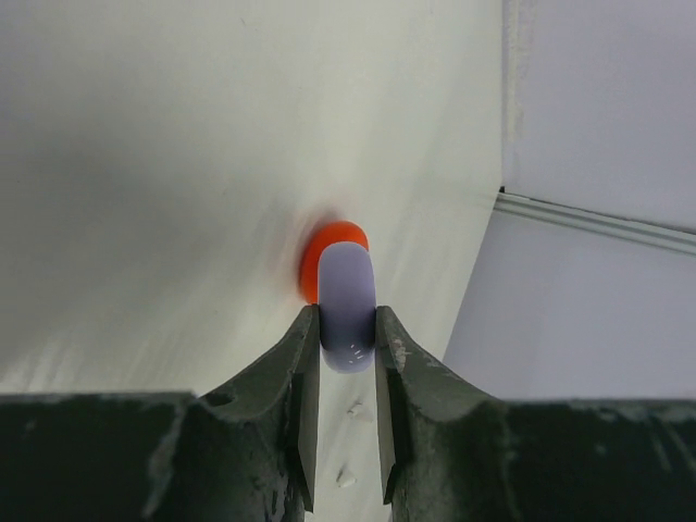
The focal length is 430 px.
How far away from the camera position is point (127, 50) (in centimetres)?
10.3

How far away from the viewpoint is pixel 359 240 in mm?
215

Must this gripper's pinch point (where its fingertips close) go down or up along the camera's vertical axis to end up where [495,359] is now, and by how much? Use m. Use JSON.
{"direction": "down", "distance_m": 0.168}

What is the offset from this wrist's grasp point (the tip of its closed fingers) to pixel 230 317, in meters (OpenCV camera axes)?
(-0.048, 0.004, 0.020)

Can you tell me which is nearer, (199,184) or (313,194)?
(199,184)

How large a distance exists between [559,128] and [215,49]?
59.5 cm

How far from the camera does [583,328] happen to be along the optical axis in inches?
30.02

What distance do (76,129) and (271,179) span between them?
7.8cm

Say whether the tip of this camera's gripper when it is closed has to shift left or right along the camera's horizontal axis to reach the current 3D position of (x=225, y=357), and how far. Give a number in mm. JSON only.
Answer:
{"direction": "left", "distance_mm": 51}

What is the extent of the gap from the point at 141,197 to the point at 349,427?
29.8cm

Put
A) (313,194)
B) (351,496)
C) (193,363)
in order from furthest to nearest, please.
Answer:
1. (351,496)
2. (313,194)
3. (193,363)

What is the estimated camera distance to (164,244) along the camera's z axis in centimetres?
12.9

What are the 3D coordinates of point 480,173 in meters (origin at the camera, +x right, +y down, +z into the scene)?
(0.174, -0.120, 0.588)

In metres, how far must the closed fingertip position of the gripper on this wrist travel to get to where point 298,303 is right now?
0.074

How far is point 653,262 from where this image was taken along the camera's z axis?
29.59 inches

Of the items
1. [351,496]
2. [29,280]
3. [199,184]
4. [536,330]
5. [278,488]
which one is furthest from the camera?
[536,330]

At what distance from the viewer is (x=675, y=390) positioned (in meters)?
0.694

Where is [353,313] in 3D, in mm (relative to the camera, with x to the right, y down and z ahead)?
(0, 17, 138)

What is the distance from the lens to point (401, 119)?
27.3 cm

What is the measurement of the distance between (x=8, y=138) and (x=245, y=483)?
0.084 meters

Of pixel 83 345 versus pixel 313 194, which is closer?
pixel 83 345

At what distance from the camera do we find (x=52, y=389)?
0.360 feet

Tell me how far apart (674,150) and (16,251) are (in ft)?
2.275

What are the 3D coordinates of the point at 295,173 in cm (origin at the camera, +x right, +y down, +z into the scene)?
(-2.6, -3.7, 18.3)

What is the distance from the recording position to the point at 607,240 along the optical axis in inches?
30.93

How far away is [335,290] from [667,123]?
1.854 ft
